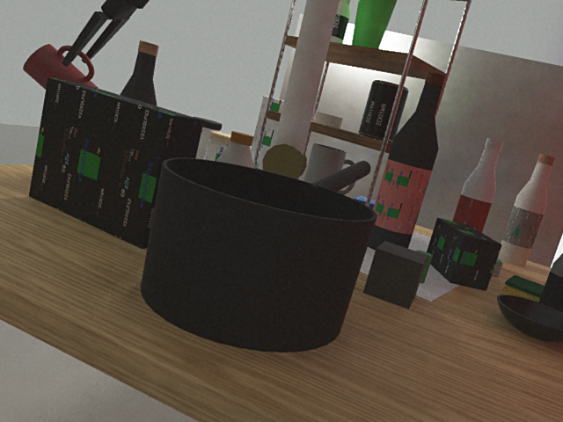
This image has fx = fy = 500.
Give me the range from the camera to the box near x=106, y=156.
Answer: 22.9 inches
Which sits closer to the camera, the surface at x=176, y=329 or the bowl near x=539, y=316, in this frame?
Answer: the surface at x=176, y=329
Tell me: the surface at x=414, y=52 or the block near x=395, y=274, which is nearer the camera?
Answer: the block near x=395, y=274
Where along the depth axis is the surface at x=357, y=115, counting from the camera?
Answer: 57.9 inches
